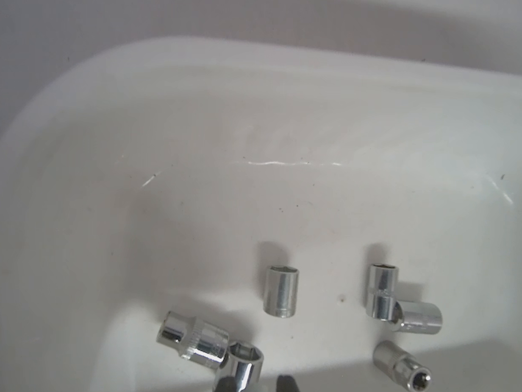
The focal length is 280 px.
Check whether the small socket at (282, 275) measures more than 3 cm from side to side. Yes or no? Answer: no
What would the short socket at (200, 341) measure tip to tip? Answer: 3.3 cm
